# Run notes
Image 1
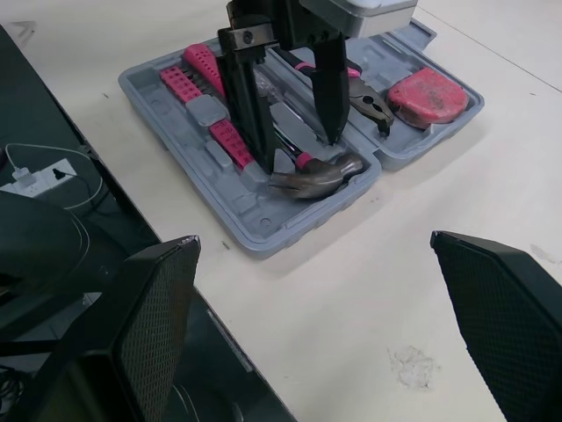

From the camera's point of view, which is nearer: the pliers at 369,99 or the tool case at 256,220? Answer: The tool case
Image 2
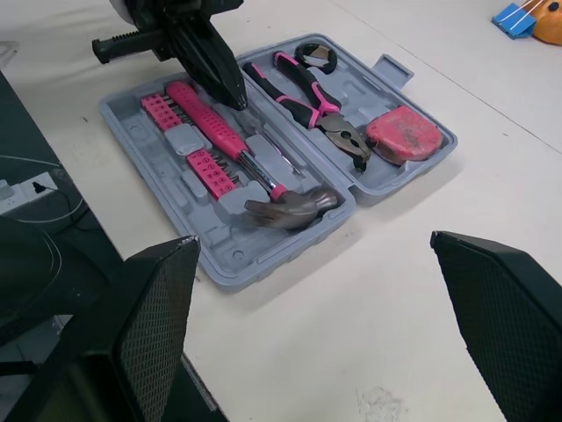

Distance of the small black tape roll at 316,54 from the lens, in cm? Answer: About 37.9 centimeters
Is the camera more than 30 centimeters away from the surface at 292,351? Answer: Nope
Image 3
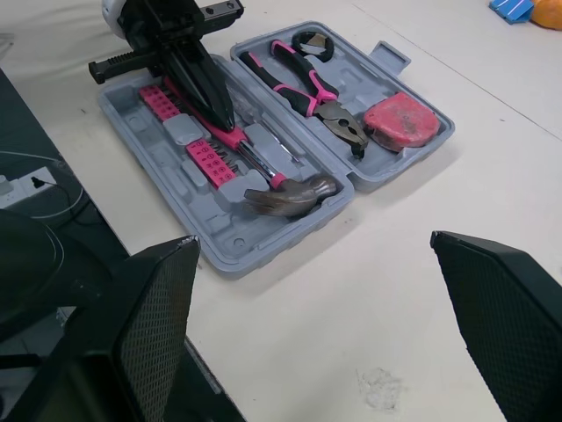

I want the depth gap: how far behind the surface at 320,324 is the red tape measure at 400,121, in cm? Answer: About 8.4 centimeters
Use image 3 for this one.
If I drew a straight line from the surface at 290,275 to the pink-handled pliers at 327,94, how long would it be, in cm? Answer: About 17.2 centimeters
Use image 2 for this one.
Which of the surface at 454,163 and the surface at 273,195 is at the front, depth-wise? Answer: The surface at 273,195
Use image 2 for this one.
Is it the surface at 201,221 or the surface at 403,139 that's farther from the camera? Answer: The surface at 403,139
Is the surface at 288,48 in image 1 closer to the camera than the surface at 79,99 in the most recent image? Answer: Yep
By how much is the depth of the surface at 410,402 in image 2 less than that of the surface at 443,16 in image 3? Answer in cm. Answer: 28.5 centimeters
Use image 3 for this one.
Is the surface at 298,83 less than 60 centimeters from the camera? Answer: Yep
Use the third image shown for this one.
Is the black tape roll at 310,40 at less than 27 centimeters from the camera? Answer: Nope
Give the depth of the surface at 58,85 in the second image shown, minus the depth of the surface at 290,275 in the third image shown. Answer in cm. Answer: 8.2 centimeters
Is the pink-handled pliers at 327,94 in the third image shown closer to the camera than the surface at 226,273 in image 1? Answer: Nope
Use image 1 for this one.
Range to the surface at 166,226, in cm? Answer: About 23.7 centimeters
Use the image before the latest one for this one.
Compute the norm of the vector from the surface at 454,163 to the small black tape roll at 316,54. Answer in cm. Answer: About 18.6 centimeters
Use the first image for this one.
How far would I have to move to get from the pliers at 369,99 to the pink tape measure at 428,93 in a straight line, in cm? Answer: About 5.1 centimeters
